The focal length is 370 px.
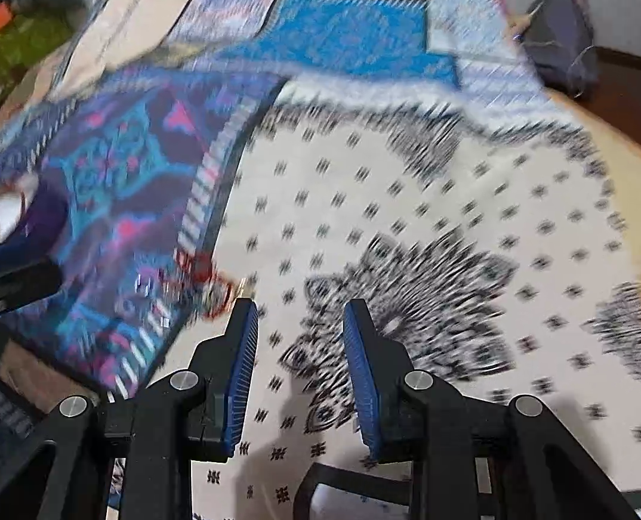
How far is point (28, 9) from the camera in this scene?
2.940ft

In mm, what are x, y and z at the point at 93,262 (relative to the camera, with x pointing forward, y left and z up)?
(197, 139, -5)

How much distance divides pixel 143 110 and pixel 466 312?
0.253 metres

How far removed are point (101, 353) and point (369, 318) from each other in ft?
0.483

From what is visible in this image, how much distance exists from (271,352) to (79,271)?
0.133 metres

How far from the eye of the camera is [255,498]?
0.398 ft

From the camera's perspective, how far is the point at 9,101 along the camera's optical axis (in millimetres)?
781

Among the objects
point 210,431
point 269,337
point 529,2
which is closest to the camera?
point 210,431

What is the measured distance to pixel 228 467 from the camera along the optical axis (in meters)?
0.136

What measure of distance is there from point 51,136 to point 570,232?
38.3 centimetres

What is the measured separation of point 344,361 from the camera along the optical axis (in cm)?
15.3

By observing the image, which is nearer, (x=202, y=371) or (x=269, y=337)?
(x=202, y=371)

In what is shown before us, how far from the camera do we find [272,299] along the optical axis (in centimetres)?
18.3

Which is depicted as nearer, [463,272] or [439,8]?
[463,272]

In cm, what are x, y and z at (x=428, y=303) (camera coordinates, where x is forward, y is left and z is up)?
(14.3, -4.3, -1.8)

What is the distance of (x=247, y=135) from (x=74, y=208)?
0.448ft

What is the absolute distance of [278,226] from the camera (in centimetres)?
19.5

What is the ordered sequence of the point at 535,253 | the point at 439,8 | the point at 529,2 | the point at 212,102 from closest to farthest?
the point at 535,253 < the point at 212,102 < the point at 439,8 < the point at 529,2

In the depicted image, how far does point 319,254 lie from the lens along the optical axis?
0.617 feet

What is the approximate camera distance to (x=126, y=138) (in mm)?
225

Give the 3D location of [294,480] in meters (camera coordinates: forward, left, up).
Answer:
(0.116, 0.008, -0.080)

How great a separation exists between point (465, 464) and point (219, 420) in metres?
0.049
